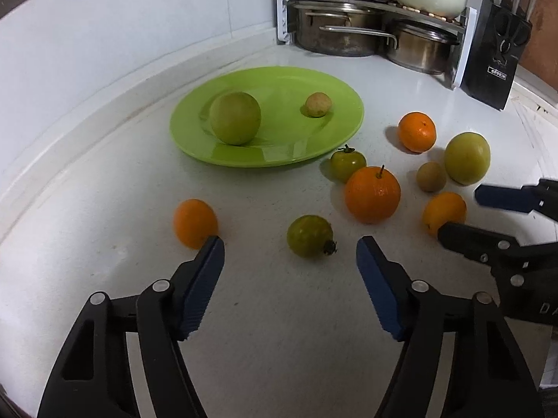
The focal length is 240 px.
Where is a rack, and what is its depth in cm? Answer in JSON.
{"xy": [396, 7], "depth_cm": 30.9}
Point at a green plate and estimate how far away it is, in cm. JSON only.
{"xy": [343, 132], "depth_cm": 21.8}
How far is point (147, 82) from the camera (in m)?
0.292
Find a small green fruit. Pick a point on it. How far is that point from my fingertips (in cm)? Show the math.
Where the fingertips would meet: at (289, 239), depth ≈ 13.1 cm
Small green fruit: at (310, 236), depth ≈ 13.7 cm
Ahead = object depth − fingertip depth = 13.7 − 13.1 = 0.6 cm
Right of the fingertips ≈ 1.2 cm
Down from the fingertips ≈ 0.0 cm
Straight-line distance = √(ahead² + right² + down²) = √(0.6² + 1.2² + 0.0²) = 1.3 cm
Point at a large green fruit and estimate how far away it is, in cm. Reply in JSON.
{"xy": [235, 123], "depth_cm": 19.8}
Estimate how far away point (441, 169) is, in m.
0.175
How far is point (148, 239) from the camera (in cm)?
15.7
